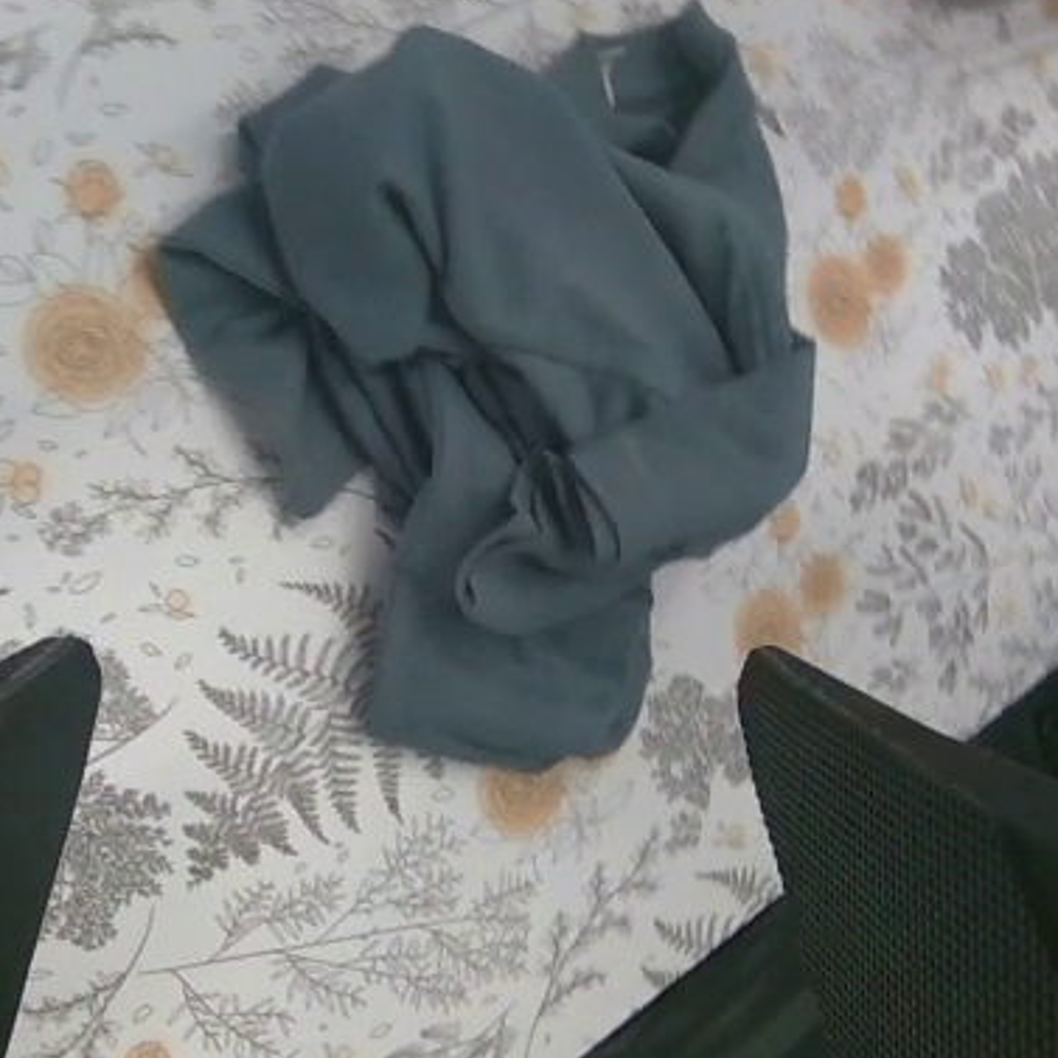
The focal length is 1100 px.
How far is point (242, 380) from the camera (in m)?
0.400
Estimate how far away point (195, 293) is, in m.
0.393
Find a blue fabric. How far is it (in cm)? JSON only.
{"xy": [486, 282], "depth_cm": 36.2}
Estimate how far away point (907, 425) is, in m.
0.560
